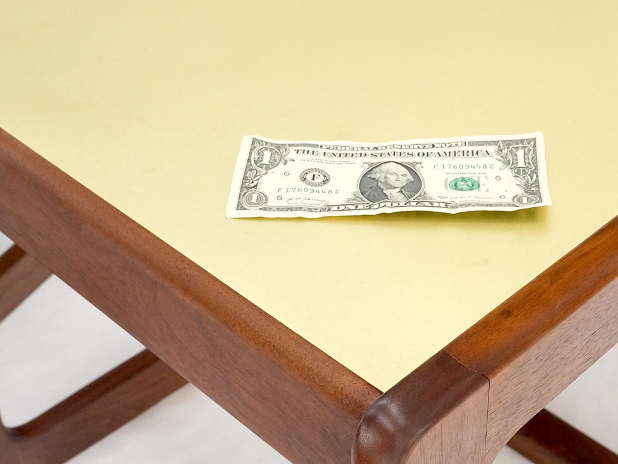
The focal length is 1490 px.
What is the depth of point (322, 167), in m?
0.748
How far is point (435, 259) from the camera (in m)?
0.695
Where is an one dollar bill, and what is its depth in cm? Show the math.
Location: (387, 177)
Endpoints: (232, 182), (544, 172)
Span in the image = √((544 − 232)² + (182 − 172)²) = 312 px
Physical span ≈ 15.5 cm
Distance from the camera = focal length × physical span ÷ span in the image = 1490 × 15.5 ÷ 312 = 74.0 cm
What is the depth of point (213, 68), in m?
0.847
